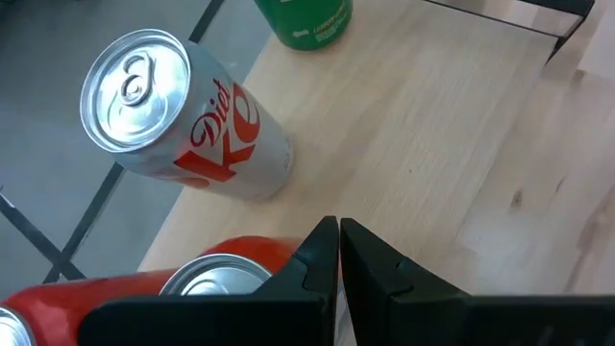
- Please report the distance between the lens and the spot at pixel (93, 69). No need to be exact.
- approx. 132 mm
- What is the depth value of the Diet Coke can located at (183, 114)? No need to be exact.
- approx. 119 mm
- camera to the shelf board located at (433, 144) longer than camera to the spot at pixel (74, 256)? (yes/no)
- no
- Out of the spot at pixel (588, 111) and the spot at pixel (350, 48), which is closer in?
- the spot at pixel (350, 48)
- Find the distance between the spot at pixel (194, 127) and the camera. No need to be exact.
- approx. 124 mm
